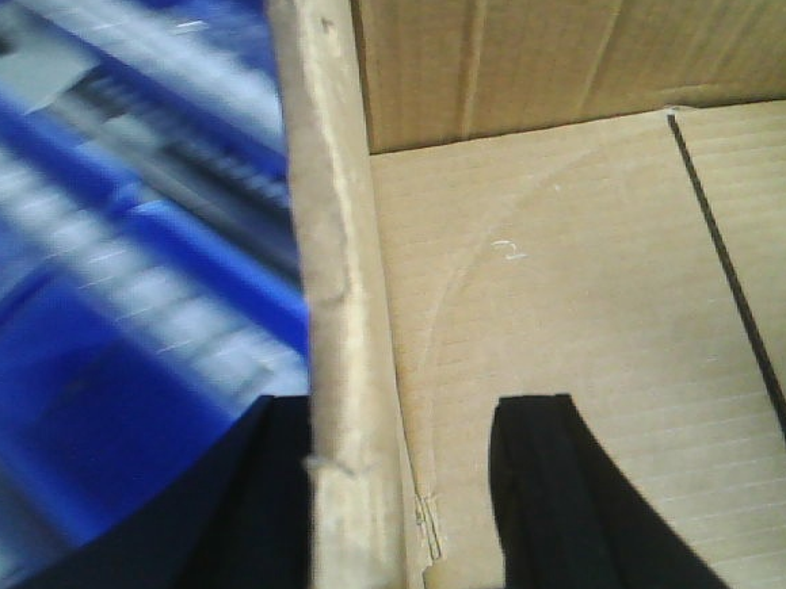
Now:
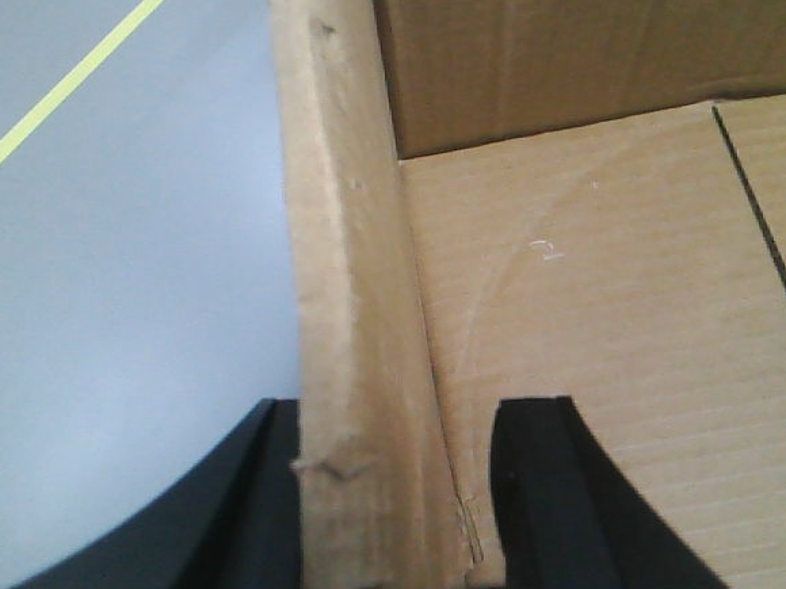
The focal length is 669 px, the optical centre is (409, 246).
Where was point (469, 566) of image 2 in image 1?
[428, 563]
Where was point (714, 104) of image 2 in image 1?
[672, 113]
